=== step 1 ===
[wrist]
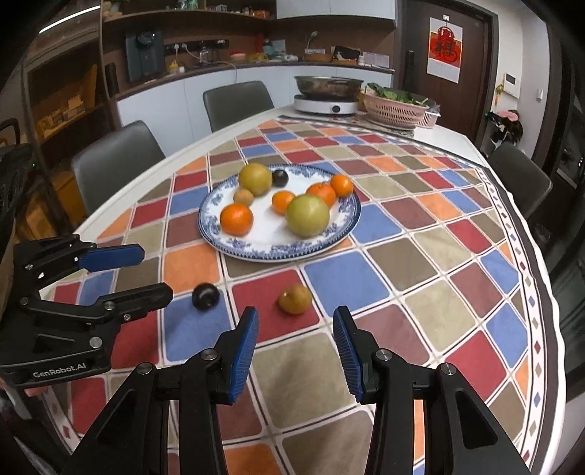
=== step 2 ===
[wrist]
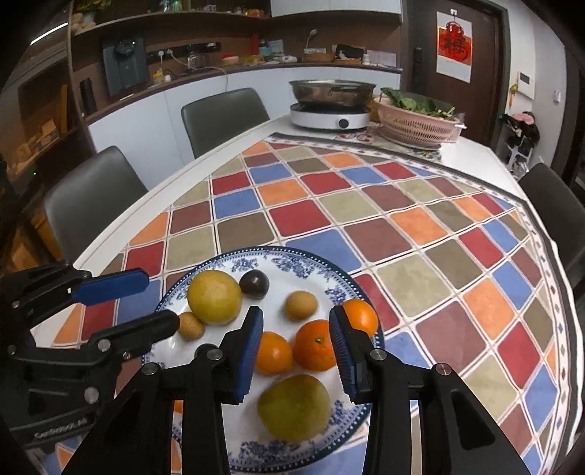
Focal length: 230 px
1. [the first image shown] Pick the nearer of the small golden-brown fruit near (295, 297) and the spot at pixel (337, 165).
The small golden-brown fruit near (295, 297)
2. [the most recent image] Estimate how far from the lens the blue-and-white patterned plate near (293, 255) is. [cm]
23.7 cm
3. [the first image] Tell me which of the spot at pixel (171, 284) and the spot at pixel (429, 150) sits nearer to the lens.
The spot at pixel (171, 284)
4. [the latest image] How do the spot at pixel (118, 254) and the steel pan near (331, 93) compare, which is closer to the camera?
The spot at pixel (118, 254)
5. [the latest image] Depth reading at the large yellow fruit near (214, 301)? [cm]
17.1 cm
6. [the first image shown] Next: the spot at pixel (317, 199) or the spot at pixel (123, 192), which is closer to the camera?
The spot at pixel (317, 199)
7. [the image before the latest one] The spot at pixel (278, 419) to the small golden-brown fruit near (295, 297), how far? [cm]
10.0 cm
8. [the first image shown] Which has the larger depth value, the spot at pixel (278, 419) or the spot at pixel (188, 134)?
The spot at pixel (188, 134)
